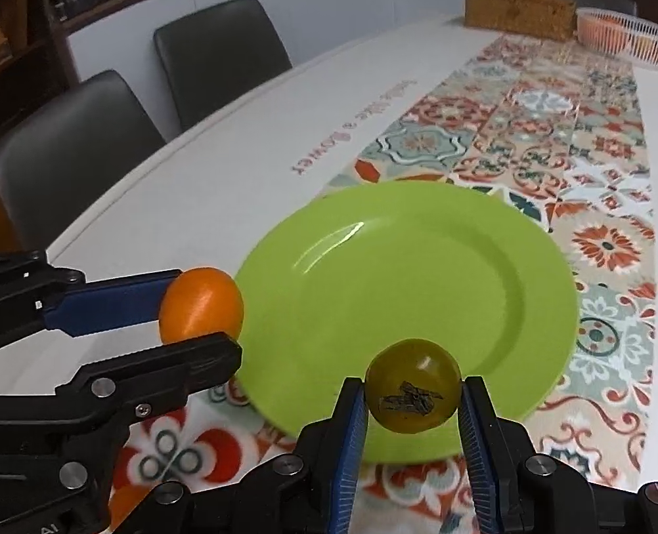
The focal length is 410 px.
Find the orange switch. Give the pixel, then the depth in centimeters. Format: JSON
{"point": null, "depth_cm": null}

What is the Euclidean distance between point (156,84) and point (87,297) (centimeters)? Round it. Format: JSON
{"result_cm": 101}

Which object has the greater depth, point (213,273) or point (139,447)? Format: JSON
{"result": "point (139,447)"}

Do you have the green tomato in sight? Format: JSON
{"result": true}

